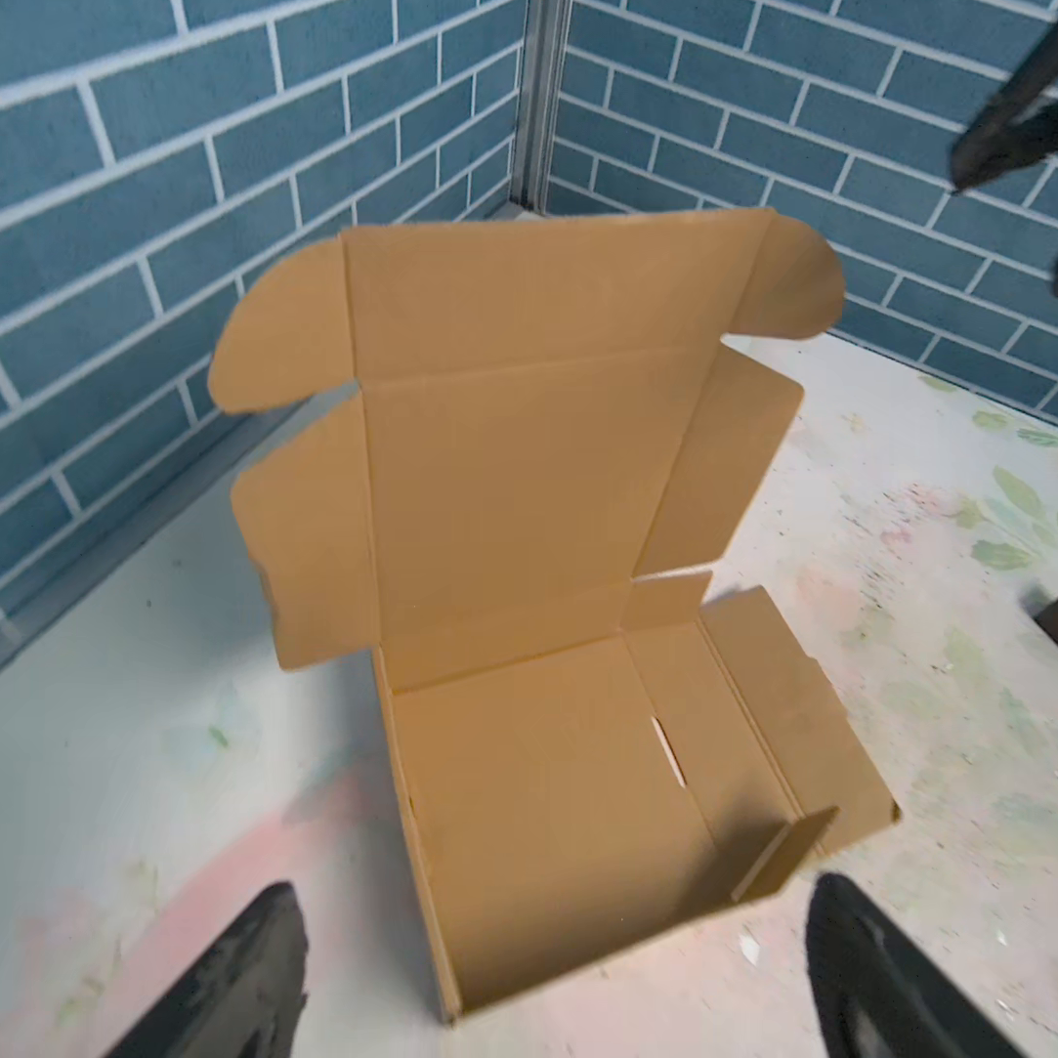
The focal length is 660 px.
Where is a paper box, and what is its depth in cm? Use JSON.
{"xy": [624, 750], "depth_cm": 36.5}
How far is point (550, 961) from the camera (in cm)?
30.1
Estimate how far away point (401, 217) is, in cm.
56.3
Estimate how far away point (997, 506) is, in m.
0.540
